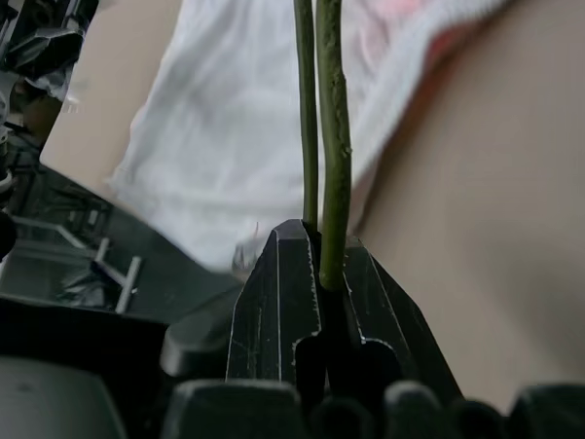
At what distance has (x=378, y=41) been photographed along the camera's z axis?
21.9 centimetres

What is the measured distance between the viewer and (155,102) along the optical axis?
40.1 centimetres

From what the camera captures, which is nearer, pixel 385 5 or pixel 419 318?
pixel 419 318

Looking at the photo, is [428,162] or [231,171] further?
[231,171]

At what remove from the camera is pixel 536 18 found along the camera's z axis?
0.175 meters

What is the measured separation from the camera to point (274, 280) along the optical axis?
0.066 m

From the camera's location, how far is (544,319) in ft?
0.491

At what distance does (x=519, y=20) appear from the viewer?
0.588ft

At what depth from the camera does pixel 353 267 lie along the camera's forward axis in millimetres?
70

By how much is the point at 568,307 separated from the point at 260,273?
0.444 feet

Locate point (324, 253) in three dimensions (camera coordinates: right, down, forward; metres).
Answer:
(0.006, 0.006, 0.066)

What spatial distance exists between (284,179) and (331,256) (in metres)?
0.186

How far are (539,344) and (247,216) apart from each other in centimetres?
18.1

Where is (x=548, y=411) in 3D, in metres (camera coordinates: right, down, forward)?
(0.031, 0.023, 0.047)

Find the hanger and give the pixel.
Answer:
[332, 96]

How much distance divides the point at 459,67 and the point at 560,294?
115 millimetres

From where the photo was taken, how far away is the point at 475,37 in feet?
0.626

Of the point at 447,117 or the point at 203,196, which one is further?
the point at 203,196
